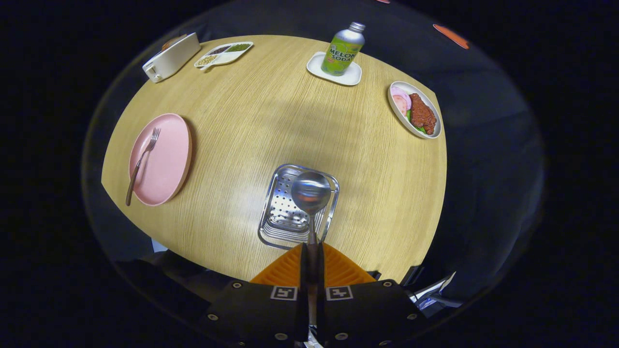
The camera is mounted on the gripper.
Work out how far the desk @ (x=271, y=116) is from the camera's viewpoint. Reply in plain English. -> The desk @ (x=271, y=116) is at a depth of 26.3 centimeters.
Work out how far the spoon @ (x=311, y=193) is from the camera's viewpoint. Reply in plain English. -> The spoon @ (x=311, y=193) is at a depth of 17.4 centimeters.
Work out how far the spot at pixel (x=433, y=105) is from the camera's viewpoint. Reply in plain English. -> The spot at pixel (x=433, y=105) is at a depth of 30.9 centimeters.
